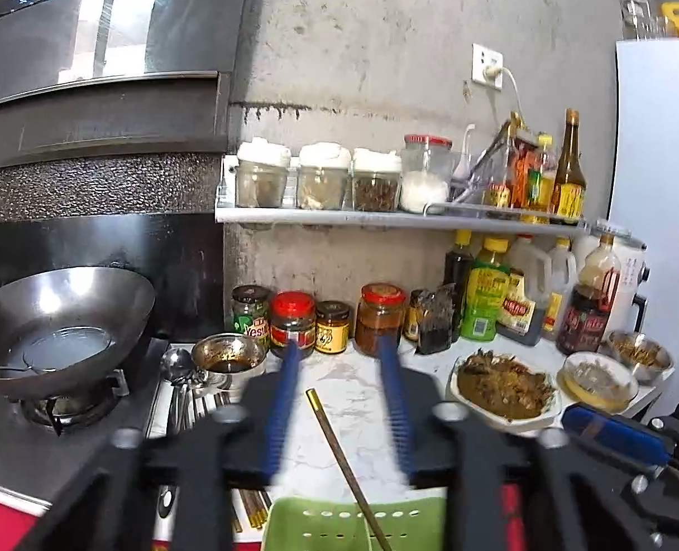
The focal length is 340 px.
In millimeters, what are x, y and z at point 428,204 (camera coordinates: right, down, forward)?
(146, -115, 544)

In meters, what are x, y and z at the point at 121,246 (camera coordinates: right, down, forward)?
(-0.403, -0.052, 0.544)

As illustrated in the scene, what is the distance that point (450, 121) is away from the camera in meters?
0.630

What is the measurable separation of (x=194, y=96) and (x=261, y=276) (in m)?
0.351

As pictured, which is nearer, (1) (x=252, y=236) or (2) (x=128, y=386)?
(2) (x=128, y=386)

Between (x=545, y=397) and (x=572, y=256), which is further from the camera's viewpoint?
(x=572, y=256)

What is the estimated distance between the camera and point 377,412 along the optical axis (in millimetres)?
512

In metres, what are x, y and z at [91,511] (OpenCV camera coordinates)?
(-0.051, 0.050, 0.045)

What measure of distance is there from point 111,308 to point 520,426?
0.698m

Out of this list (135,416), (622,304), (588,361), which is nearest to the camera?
(135,416)

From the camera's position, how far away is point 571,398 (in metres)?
0.529

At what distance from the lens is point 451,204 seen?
552 mm

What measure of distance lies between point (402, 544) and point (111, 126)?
67.8 centimetres

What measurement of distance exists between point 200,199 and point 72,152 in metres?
0.258

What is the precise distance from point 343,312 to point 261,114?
0.393m

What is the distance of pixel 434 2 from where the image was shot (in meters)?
0.527

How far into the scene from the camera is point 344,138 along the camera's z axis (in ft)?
1.943

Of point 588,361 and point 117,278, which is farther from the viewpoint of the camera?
point 588,361

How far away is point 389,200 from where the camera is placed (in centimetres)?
54.6

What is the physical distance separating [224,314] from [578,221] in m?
0.804

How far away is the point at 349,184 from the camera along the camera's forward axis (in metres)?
0.541

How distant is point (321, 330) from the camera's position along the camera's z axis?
650mm

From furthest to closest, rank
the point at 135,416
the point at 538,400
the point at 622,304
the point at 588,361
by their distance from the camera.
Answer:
the point at 622,304 → the point at 588,361 → the point at 538,400 → the point at 135,416
